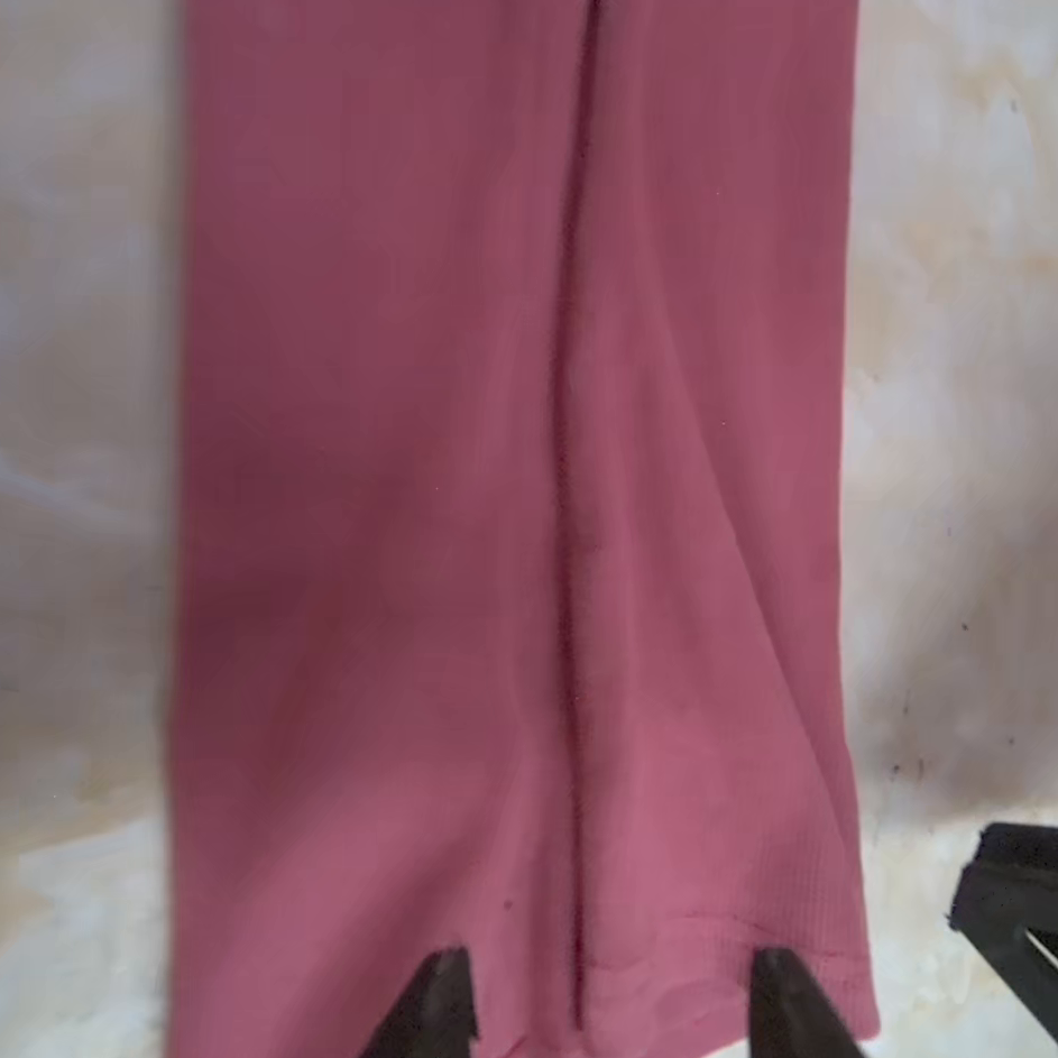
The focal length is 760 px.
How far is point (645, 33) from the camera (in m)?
0.174
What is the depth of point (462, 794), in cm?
16.5
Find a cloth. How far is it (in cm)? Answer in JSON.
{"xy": [450, 423], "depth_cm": 16.5}
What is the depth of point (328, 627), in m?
0.157
